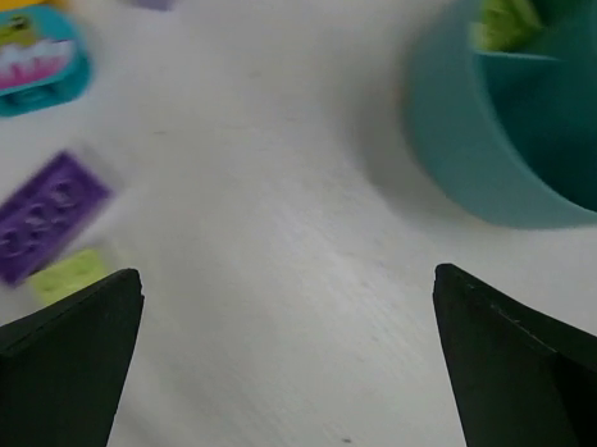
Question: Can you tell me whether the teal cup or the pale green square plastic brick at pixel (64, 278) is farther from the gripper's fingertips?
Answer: teal cup

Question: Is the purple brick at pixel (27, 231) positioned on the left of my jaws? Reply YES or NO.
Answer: YES

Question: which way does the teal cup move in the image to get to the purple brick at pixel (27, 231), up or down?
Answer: down

